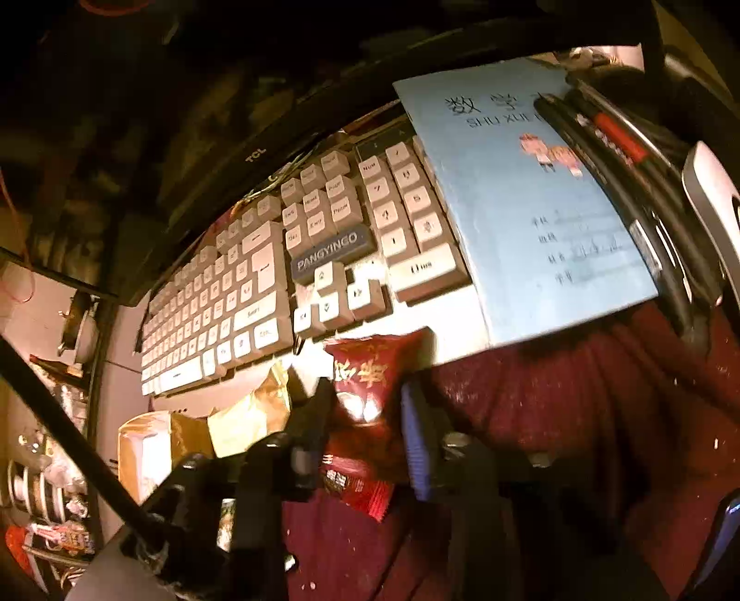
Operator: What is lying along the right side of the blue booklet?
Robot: Some dark pens
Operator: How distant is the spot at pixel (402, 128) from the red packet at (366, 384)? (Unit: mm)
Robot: 154
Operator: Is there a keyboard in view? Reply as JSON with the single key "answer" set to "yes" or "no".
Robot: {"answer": "yes"}
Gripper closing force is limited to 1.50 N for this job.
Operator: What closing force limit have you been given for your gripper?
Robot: My gripper's closing force is limited to 1.50 N.
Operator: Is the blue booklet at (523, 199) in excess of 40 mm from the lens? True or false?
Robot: True
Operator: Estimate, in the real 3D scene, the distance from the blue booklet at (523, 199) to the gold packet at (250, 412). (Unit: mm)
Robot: 178
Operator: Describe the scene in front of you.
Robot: A keyboard with pale keys sits below a dark TCL screen, with a light blue booklet and some pens to its right. A shiny red packet is between my gripper's fingers, and gold-coloured packaging lies to the left. Dark red fabric covers the lower right, and assorted clutter is visible at the far left.
